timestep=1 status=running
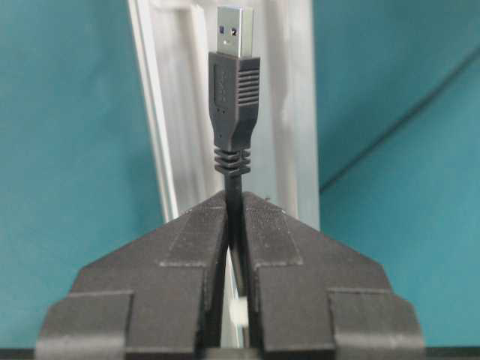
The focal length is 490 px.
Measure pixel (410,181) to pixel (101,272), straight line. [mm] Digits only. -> 194
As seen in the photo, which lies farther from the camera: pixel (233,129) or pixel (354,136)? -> pixel (354,136)
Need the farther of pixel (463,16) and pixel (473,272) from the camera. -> pixel (473,272)
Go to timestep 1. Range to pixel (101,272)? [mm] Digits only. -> 89
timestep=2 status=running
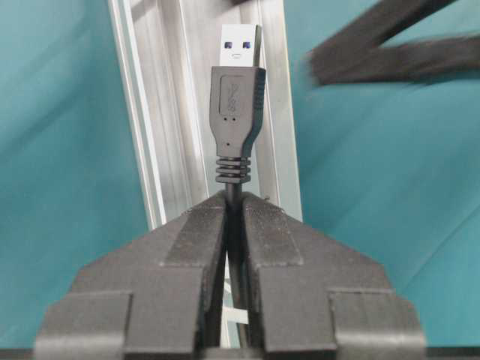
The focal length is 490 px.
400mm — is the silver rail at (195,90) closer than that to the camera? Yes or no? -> Yes.
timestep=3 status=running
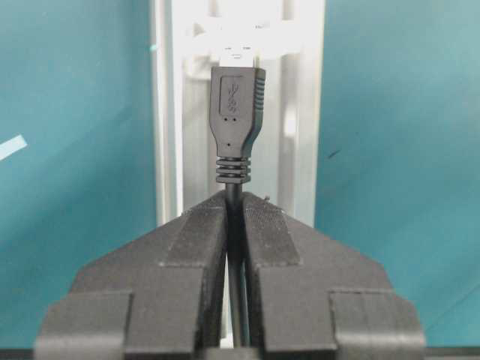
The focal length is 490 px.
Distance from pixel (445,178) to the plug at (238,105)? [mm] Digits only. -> 189
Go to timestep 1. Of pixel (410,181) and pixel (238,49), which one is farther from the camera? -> pixel (410,181)
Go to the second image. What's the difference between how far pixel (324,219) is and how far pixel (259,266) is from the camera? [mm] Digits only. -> 151
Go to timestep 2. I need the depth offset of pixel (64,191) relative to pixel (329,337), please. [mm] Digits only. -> 111
